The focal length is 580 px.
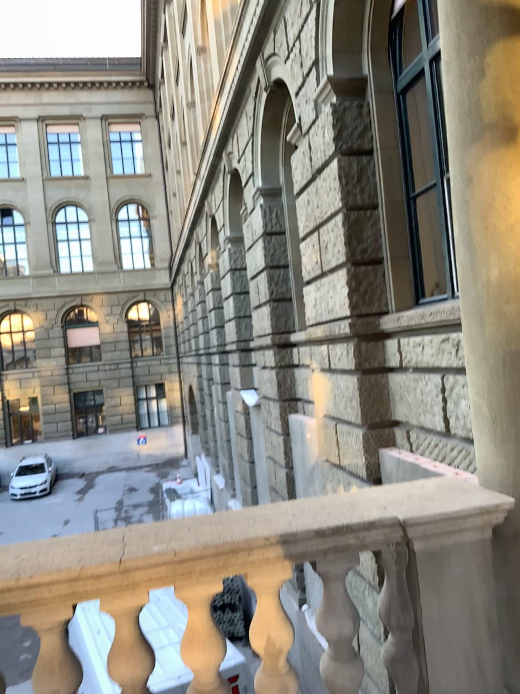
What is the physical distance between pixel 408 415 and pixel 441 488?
2.71 m

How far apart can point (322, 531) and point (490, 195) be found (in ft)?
4.11

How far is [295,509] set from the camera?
1.89 m

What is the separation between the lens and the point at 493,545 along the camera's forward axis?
2035mm

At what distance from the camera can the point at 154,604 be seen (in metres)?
1.79

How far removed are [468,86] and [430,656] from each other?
194cm

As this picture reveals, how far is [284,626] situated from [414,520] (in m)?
0.54

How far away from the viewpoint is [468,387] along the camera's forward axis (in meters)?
2.12

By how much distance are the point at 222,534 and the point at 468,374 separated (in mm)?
1051

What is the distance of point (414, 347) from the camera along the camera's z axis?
4.52 m

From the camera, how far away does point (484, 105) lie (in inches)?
78.5

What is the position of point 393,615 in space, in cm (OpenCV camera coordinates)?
(45, 93, 195)

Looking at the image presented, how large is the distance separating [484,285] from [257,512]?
1.10m

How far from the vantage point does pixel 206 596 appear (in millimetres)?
1819

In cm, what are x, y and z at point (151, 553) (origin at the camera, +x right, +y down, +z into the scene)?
(-32, 64, 172)

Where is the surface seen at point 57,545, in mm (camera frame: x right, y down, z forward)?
(-614, 624, 1752)

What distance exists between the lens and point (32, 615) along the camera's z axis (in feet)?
5.59

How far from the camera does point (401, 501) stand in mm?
1907
